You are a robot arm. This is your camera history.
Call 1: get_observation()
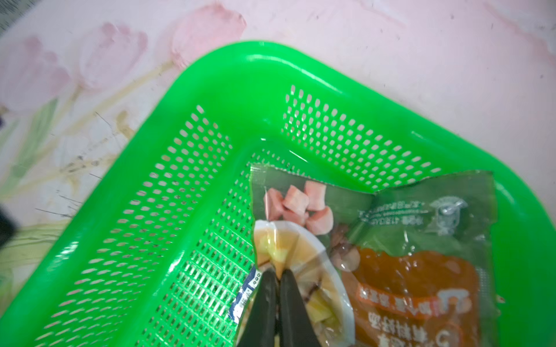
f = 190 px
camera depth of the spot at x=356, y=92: 13.8 centimetres
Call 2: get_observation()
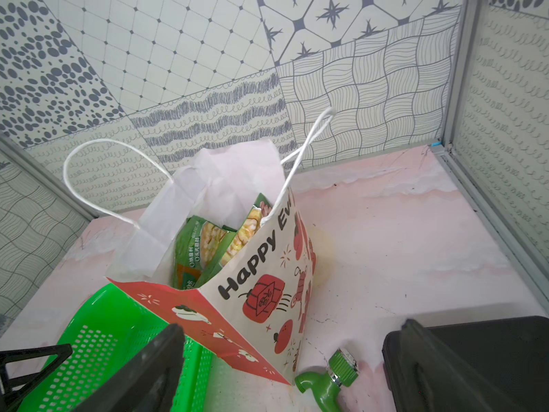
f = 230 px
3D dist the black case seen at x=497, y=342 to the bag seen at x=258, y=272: 27.8 centimetres
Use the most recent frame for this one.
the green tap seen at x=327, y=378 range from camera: 30.9 centimetres
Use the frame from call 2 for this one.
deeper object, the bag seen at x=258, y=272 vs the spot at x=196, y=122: the spot at x=196, y=122
